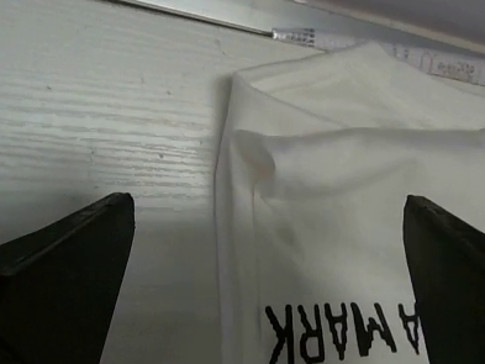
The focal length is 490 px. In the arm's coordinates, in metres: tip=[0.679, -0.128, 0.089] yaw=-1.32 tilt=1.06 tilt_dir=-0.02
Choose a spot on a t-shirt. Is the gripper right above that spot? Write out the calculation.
T-shirt: pixel (357, 149)
Going straight down, the gripper lands at: (209, 206)
Offset right in the image: about 0.072 m
Offset up in the image: about 0.027 m
Image right, in the arm's axes = (cos(yaw), sin(yaw)) = (cos(-1.32), sin(-1.32)) = (0.248, -0.969)
Image up, in the arm's axes = (-sin(yaw), cos(yaw)) = (0.969, 0.248)
Move = offset right * image right + offset up * image up = 0.072 * (0.248, -0.969) + 0.027 * (0.969, 0.248) = (0.044, -0.063) m
Goal = tip + move = (0.679, -0.128) + (0.044, -0.063) = (0.723, -0.191) m
Length of the move = sqrt(0.044^2 + (-0.063)^2) = 0.077 m
Lined up (within 0.02 m)? 0.077 >= 0.02, so no
